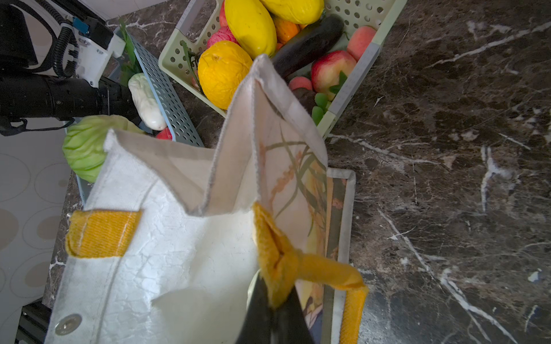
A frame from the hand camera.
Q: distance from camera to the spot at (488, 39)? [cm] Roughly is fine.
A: Roughly 24 cm.
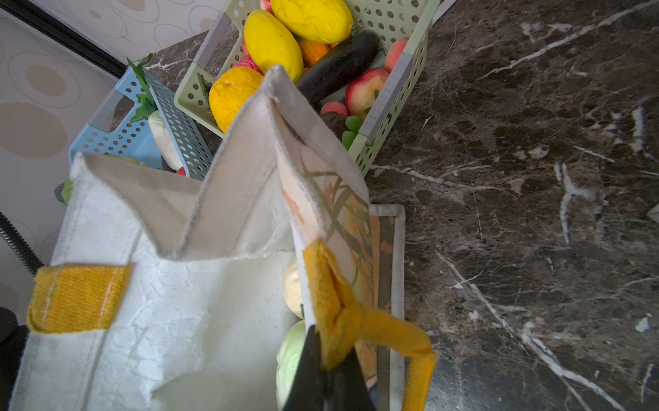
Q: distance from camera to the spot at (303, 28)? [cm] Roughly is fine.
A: Roughly 28 cm.
